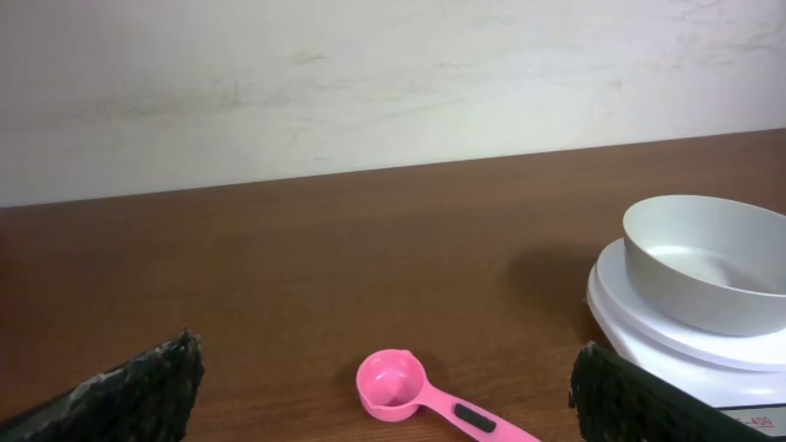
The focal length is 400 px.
the spoon in-plane fingertip correction: 0cm right, then 15cm down
the spoon ahead of fingertips along the approach axis: 13cm
the bowl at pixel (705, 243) along-axis offset from the gripper tips: 21cm
L/R of the bowl w.r.t. gripper: right
